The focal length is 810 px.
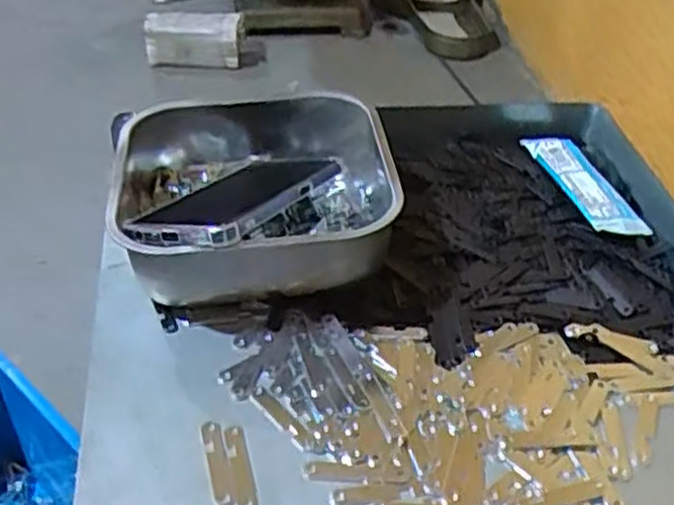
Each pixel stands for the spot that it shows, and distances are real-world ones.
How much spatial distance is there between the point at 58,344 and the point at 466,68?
4.926ft

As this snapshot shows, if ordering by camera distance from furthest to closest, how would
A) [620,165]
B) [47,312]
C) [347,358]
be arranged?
[47,312], [620,165], [347,358]

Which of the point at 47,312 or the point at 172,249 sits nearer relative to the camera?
the point at 172,249

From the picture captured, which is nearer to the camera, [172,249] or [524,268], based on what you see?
[172,249]

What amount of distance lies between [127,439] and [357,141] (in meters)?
0.29

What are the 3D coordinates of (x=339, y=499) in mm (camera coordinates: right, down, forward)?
(1, 123, 401)

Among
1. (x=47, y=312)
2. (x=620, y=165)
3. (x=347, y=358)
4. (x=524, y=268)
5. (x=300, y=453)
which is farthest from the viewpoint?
(x=47, y=312)

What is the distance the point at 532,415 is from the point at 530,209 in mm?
188

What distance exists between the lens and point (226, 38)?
2333mm

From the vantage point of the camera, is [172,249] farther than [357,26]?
No

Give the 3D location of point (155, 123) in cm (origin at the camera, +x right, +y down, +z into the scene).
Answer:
(-13.1, -9.3, 58.1)

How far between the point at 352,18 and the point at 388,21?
186 mm

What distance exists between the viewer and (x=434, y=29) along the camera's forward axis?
2458mm

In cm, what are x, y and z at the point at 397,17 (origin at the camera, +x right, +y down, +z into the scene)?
(18.7, -72.3, 248.1)

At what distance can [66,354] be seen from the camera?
1709mm

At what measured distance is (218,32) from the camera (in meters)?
2.33

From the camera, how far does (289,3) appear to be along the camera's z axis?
7.738 feet

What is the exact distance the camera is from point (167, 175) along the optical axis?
59.5 cm

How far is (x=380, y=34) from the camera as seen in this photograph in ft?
8.20

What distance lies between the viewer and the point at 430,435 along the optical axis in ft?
1.43

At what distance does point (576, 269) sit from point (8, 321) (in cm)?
148.5

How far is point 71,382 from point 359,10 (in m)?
1.28

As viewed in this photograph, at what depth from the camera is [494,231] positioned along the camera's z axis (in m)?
0.56
